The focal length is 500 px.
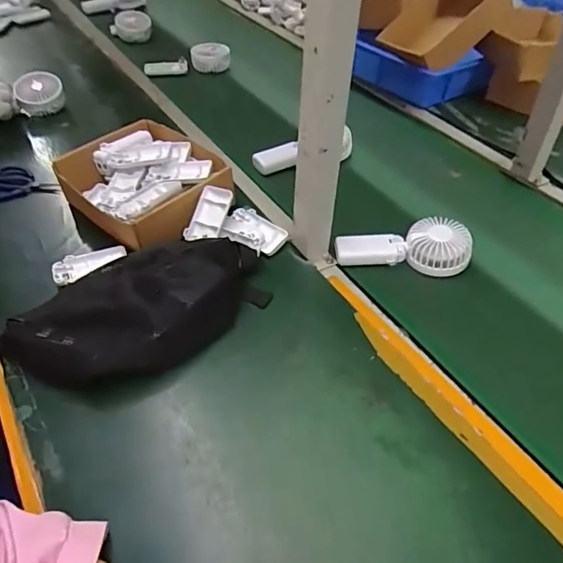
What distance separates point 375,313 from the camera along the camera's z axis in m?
0.619

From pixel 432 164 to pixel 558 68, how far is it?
236mm

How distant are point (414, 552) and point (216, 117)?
35.66 inches

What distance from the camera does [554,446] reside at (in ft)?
1.858

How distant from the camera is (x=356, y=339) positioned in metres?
0.586

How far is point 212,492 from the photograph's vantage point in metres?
0.469

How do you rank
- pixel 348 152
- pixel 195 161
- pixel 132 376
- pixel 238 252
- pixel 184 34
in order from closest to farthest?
pixel 132 376, pixel 238 252, pixel 195 161, pixel 348 152, pixel 184 34

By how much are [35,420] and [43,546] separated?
0.592 ft

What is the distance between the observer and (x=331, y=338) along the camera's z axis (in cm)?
58.4

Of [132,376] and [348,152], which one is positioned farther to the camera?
[348,152]

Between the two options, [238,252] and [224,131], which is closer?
[238,252]

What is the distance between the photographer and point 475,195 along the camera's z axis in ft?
2.802

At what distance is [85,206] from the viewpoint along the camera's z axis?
0.682 metres

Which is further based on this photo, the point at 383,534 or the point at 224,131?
the point at 224,131

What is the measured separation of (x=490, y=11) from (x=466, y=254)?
1.944ft

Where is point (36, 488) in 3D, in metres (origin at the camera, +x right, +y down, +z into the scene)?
(-0.233, 0.196, 0.472)

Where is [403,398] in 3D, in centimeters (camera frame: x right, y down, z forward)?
(13.2, 12.6, 53.8)

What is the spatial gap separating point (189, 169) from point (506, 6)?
72.8 cm

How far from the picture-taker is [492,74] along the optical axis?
3.401 feet

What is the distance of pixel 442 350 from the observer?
637 mm

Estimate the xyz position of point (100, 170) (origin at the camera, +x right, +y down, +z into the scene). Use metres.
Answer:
(-0.281, -0.172, 0.773)

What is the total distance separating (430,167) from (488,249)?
198 millimetres

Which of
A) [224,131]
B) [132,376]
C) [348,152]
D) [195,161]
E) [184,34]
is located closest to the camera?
[132,376]
